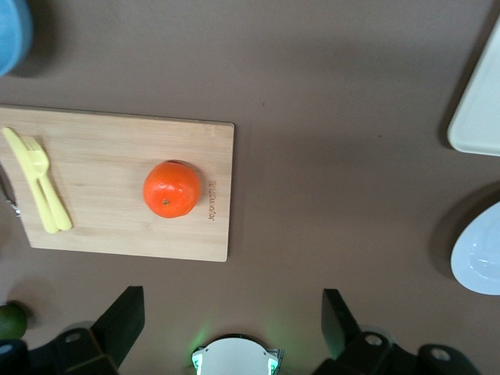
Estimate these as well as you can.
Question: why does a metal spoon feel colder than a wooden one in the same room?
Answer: Metal conducts heat away from your hand faster than wood does.

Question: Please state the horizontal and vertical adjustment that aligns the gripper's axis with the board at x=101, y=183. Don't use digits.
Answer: Left by twenty-one centimetres; up by five centimetres.

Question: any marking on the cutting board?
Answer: Yes, there's a line of small dark lettering near its right end.

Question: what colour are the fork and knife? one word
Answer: Yellow

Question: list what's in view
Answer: A cutting board with a round fruit and a fork and knife on it, a blue item, a green round item, and two white dishes or trays at the right.

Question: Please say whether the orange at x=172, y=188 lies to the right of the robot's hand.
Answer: No.

